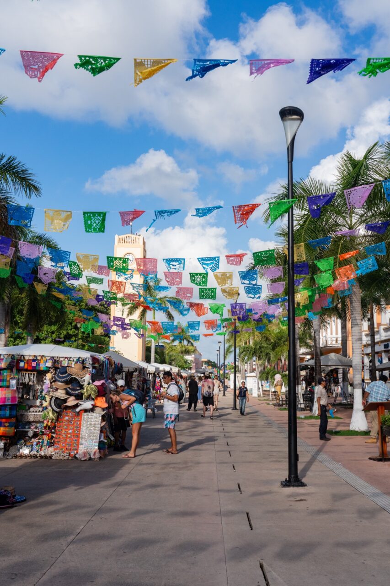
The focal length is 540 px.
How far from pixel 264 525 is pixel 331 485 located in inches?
113

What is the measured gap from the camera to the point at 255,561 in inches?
194

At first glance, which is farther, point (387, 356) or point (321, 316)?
point (387, 356)

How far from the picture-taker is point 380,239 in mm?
17016

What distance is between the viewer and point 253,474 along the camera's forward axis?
948 cm

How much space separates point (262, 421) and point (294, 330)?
13192mm

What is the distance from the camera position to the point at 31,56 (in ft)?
28.4

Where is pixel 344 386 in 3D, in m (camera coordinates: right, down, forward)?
(8.74, 5.44, 31.30)

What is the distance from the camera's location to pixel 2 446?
11281mm

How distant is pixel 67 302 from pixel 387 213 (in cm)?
2421

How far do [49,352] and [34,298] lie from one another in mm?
14792

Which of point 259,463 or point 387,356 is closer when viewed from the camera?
point 259,463

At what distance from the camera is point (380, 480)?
8.91 meters

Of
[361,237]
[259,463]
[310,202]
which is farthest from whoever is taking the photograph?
[361,237]

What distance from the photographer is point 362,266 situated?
49.9 ft

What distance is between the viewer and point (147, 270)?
787 inches

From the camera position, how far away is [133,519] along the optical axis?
6336 millimetres

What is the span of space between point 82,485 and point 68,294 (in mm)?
15986

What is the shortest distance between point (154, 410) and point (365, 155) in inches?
583

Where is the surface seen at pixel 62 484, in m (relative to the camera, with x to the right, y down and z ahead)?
(-2.10, 3.02, 8.46)

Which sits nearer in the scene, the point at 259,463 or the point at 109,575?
the point at 109,575

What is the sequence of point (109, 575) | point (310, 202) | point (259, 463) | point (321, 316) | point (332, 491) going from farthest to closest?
point (321, 316), point (310, 202), point (259, 463), point (332, 491), point (109, 575)

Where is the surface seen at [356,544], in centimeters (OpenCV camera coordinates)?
(165, 255, 545)
